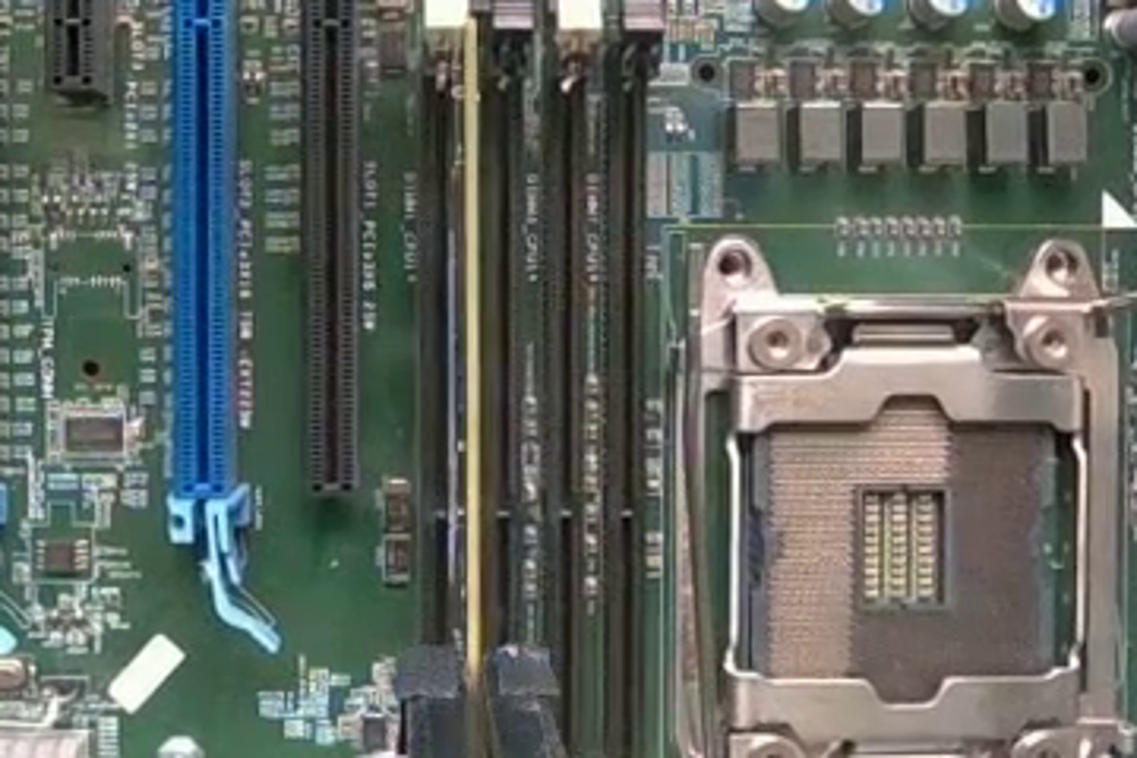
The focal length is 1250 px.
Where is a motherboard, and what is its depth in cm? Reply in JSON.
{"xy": [377, 181], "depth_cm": 20.7}
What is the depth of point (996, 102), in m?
0.207
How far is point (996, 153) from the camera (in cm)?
20.4
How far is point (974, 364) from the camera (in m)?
0.204
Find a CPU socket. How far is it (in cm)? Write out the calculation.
Location: (901, 465)
Opposite edges: (689, 547), (1118, 532)
Span in pixels = sqrt((1118 - 689)^2 + (547 - 532)^2) = 429 px
Physical span: about 7.5 cm
Depth = focal length * physical span / span in pixels = 1250 * 7.5 / 429 = 21.9 cm
